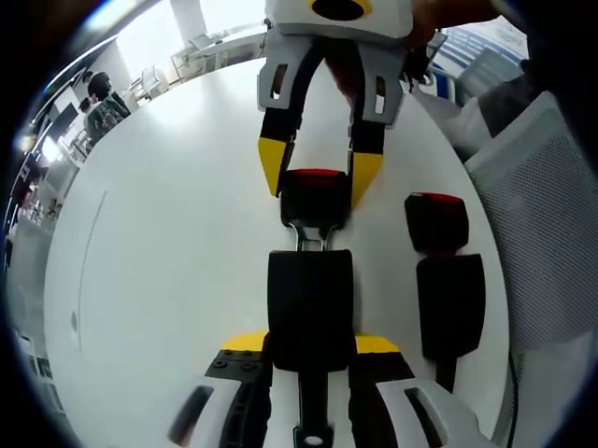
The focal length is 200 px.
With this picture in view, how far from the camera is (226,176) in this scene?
18.5cm

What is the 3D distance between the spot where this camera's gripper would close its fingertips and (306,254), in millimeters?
48

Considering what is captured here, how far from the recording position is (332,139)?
0.647 feet

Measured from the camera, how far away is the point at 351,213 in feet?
0.530

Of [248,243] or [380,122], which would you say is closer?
[380,122]

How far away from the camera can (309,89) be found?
0.251 m

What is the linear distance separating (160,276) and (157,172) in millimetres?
151

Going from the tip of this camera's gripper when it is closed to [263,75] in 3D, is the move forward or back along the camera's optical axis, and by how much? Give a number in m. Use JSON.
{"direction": "back", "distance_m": 0.019}

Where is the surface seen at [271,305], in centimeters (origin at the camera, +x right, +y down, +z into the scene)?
(-2.1, 4.1, 11.0)

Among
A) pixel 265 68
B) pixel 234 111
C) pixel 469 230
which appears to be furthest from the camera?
pixel 234 111

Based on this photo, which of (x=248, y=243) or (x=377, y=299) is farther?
(x=248, y=243)

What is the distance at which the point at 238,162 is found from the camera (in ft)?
0.629

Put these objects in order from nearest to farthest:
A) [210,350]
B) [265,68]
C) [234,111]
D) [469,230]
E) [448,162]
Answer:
[265,68] → [210,350] → [469,230] → [448,162] → [234,111]

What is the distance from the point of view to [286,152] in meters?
0.132

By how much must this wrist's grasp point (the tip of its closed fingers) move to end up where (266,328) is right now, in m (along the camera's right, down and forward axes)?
(-0.033, 0.008, 0.015)

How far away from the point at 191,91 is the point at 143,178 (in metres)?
0.300

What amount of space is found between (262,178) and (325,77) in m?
0.264

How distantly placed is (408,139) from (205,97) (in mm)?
371

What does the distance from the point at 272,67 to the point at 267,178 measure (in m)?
0.084

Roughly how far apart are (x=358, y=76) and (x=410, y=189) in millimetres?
114

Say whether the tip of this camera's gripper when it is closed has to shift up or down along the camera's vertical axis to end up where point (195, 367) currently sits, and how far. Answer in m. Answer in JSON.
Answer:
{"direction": "down", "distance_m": 0.050}

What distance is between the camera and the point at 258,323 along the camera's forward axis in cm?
13.2

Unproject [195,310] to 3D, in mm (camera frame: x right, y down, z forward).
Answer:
(-92, 61, 137)

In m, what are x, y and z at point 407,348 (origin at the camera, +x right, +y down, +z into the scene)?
(0.076, 0.084, 0.118)

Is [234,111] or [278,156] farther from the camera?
[234,111]

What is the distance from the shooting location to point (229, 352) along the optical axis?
0.252 ft

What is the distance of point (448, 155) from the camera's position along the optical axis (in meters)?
0.186
